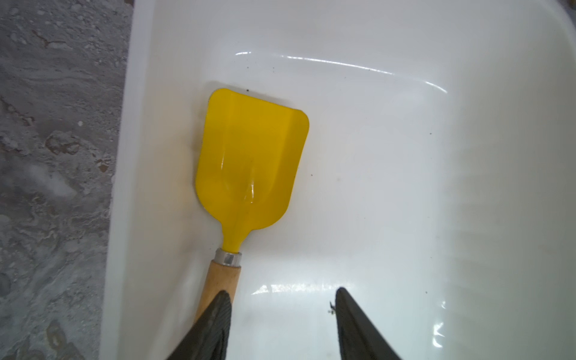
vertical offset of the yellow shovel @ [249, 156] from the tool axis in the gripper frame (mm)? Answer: up: 44 millimetres
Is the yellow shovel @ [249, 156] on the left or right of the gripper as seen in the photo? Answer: left
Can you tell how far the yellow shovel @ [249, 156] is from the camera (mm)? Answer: roughly 130 millimetres
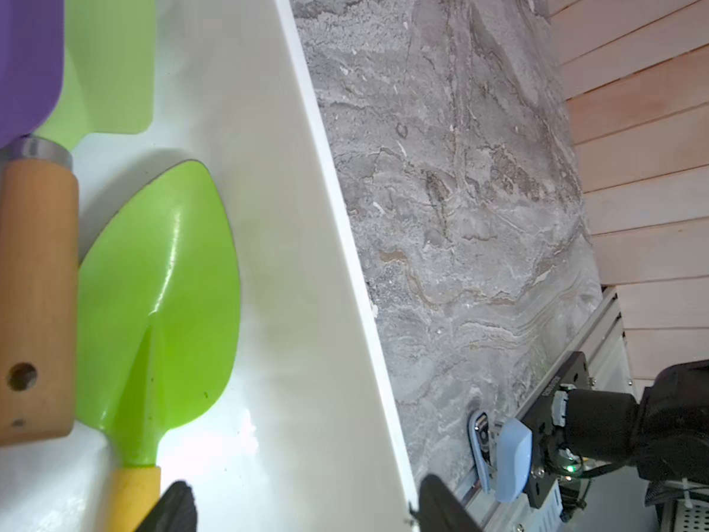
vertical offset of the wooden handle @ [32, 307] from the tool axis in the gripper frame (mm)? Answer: up: 28 millimetres
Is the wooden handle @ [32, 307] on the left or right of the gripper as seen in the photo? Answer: left
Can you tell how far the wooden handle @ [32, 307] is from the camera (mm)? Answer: roughly 113 millimetres
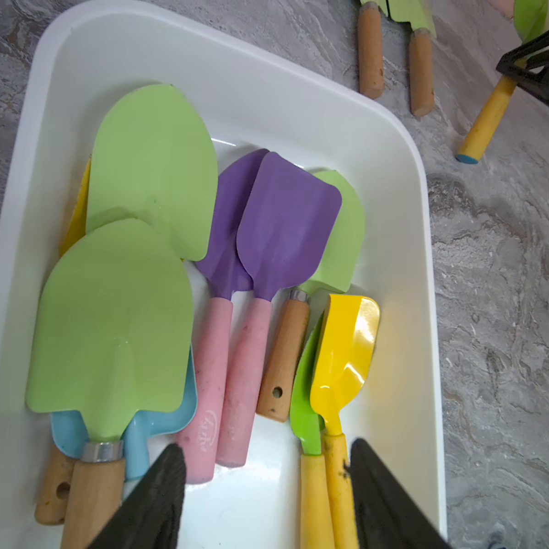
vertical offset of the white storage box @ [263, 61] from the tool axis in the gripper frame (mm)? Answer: up: 115 millimetres
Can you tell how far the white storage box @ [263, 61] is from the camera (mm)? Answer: roughly 185 millimetres
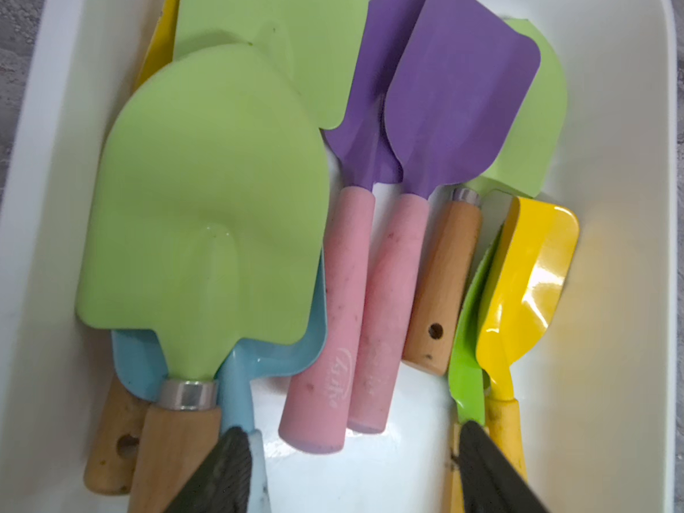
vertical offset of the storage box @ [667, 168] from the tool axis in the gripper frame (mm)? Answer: up: 27 millimetres
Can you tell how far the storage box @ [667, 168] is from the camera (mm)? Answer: roughly 181 millimetres
